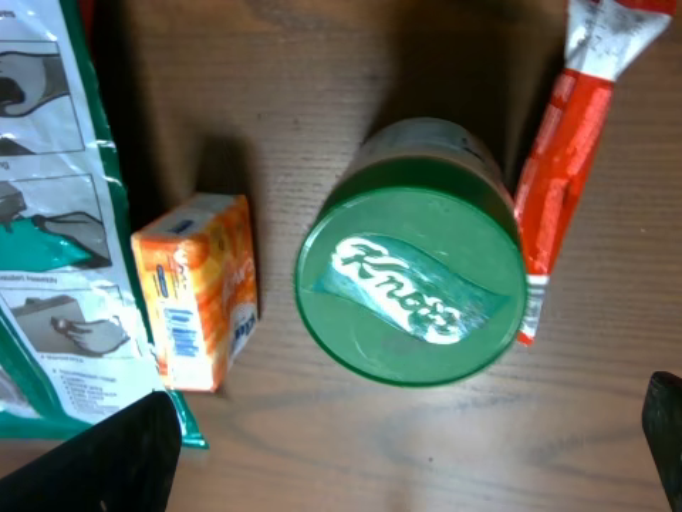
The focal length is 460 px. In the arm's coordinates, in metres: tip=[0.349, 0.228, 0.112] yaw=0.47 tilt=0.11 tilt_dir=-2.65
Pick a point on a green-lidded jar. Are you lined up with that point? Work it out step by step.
Green-lidded jar: at (411, 275)
Going straight down, the gripper lands at: (415, 320)
Error right in the image: about 0.000 m
Error up in the image: about 0.015 m
Image right, in the arm's axes = (cos(yaw), sin(yaw)) = (cos(0.47), sin(0.47)) = (0.892, 0.453)
Image up, in the arm's axes = (-sin(yaw), cos(yaw)) = (-0.453, 0.892)
Move = error right * image right + error up * image up = 0.000 * (0.892, 0.453) + 0.015 * (-0.453, 0.892) = (-0.007, 0.013) m
New position = tip + move = (0.349, 0.228) + (-0.007, 0.013) = (0.342, 0.241) m
Length of the move = sqrt((-0.007)^2 + 0.013^2) = 0.015 m
Lined up (within 0.02 m)? 0.015 < 0.02, so yes
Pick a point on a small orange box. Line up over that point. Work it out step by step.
Small orange box: at (193, 246)
Going straight down, the gripper lands at: (415, 320)
Error right in the image: about -0.085 m
Error up in the image: about 0.002 m
Image right, in the arm's axes = (cos(yaw), sin(yaw)) = (cos(0.47), sin(0.47)) = (0.892, 0.453)
Image up, in the arm's axes = (-sin(yaw), cos(yaw)) = (-0.453, 0.892)
Move = error right * image right + error up * image up = -0.085 * (0.892, 0.453) + 0.002 * (-0.453, 0.892) = (-0.077, -0.037) m
New position = tip + move = (0.349, 0.228) + (-0.077, -0.037) = (0.272, 0.191) m
Length of the move = sqrt((-0.077)^2 + (-0.037)^2) = 0.085 m
Lined up before moving (within 0.02 m)? 0.085 >= 0.02, so no
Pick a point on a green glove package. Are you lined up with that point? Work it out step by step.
Green glove package: at (51, 349)
Going straight down, the gripper lands at: (415, 320)
Error right in the image: about -0.171 m
Error up in the image: about -0.057 m
Image right, in the arm's axes = (cos(yaw), sin(yaw)) = (cos(0.47), sin(0.47)) = (0.892, 0.453)
Image up, in the arm's axes = (-sin(yaw), cos(yaw)) = (-0.453, 0.892)
Move = error right * image right + error up * image up = -0.171 * (0.892, 0.453) + (-0.057) * (-0.453, 0.892) = (-0.127, -0.128) m
New position = tip + move = (0.349, 0.228) + (-0.127, -0.128) = (0.222, 0.100) m
Length of the move = sqrt((-0.127)^2 + (-0.128)^2) = 0.180 m
Lined up (within 0.02 m)? 0.180 >= 0.02, so no
